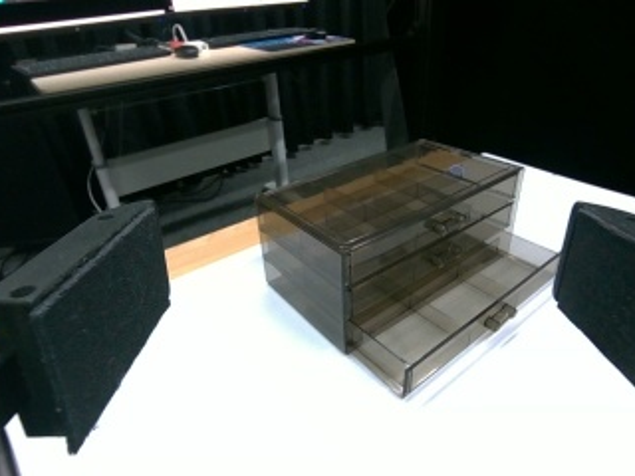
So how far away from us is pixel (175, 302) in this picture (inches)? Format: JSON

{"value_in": 17.4}

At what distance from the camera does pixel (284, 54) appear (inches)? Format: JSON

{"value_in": 48.3}

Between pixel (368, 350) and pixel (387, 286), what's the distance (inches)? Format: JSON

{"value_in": 2.2}

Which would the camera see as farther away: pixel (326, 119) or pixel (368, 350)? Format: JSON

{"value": "pixel (326, 119)"}

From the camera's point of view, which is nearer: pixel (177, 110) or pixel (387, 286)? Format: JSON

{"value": "pixel (387, 286)"}

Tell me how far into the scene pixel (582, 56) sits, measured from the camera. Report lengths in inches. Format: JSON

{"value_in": 31.4}

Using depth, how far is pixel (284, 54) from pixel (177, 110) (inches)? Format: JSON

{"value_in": 41.7}

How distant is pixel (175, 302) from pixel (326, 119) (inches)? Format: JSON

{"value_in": 96.1}

